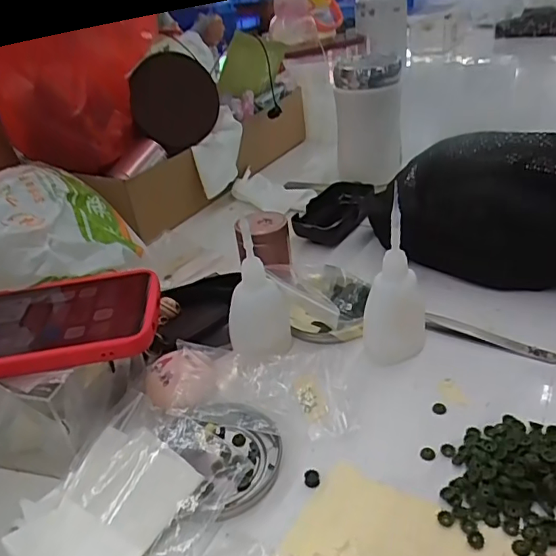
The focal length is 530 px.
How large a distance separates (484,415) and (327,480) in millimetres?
107

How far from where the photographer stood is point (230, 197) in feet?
2.14

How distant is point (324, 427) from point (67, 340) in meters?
0.16

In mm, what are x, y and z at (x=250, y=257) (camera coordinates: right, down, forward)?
(-18, -14, 355)

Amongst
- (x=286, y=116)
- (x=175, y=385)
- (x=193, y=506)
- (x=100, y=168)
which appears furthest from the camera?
(x=286, y=116)

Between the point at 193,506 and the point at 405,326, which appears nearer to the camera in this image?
the point at 193,506

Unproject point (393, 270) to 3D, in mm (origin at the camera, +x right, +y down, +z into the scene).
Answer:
(77, -5, 355)

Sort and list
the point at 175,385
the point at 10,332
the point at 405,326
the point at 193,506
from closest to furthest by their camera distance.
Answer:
the point at 193,506
the point at 10,332
the point at 175,385
the point at 405,326

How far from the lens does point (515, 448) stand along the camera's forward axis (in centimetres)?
28.8

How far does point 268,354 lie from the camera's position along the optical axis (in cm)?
38.0

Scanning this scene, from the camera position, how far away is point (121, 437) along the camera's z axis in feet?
1.02

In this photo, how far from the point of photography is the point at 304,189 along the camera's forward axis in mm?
608

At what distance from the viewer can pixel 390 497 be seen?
0.945 ft

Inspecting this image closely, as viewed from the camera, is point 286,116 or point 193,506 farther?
point 286,116

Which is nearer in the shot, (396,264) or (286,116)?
(396,264)

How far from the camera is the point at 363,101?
58.9 centimetres

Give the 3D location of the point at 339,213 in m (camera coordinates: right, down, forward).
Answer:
(0.066, -0.070, 0.576)

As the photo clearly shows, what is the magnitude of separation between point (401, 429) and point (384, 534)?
0.07 metres

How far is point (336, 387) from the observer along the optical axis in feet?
1.14

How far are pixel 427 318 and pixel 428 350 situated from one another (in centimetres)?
2.7

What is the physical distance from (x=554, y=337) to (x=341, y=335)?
0.15 metres

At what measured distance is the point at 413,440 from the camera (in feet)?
1.04

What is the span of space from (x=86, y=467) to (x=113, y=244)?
0.18 m
